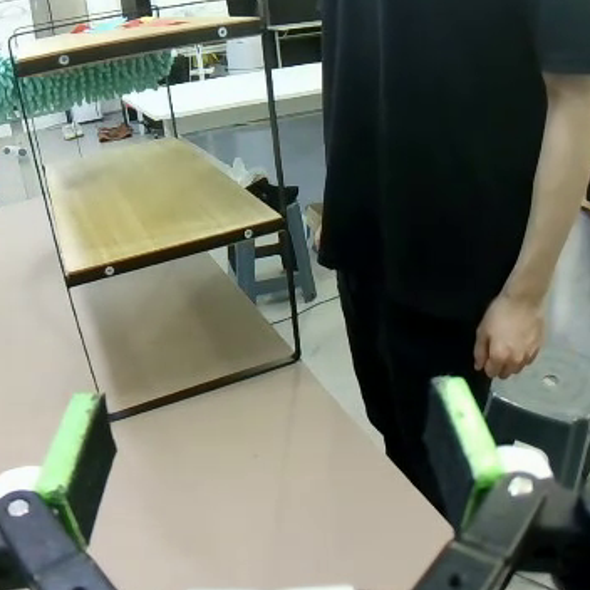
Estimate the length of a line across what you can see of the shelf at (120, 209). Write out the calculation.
Real size ≈ 20.2 cm
Edge pixels: (53, 227), (233, 179)
Apparent size = √((233 - 53)² + (227 - 179)²) = 186 px
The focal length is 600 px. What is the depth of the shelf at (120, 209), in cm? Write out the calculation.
Depth = focal length × real size / apparent size = 600 × 20.2 / 186 = 65.2 cm
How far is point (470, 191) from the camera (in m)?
0.614
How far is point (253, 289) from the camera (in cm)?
243.7
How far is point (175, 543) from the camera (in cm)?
41.0
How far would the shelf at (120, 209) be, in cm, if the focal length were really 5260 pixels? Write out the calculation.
Depth = focal length × real size / apparent size = 5260 × 20.2 / 186 = 571.2 cm
